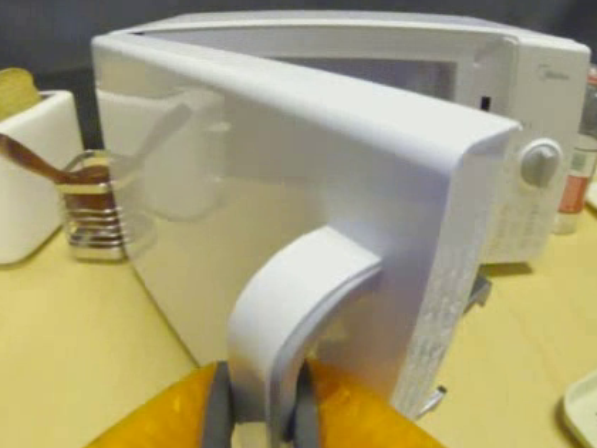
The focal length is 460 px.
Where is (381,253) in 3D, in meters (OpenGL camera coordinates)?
(0.022, -0.009, -0.117)

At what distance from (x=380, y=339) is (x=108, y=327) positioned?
32.5cm

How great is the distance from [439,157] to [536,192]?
37.2cm

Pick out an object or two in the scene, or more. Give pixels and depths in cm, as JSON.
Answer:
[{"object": "microwave door", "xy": [330, 165], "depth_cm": 12.3}]

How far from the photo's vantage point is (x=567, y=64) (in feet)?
1.090

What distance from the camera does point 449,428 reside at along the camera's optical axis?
0.288 metres

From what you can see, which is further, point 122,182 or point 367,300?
point 122,182

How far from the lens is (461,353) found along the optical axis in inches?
14.14

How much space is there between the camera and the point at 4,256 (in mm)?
425

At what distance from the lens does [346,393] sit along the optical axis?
12.5 cm

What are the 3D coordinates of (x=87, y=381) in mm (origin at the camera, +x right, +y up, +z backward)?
(-163, -148, -314)

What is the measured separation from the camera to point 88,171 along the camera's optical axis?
1.470ft

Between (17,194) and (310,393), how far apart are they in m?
0.444

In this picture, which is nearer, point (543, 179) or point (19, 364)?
point (19, 364)

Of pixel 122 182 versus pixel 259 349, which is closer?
pixel 259 349

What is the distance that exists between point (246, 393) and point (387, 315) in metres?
0.048

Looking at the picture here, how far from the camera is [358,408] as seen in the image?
117mm

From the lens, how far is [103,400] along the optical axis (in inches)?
11.78
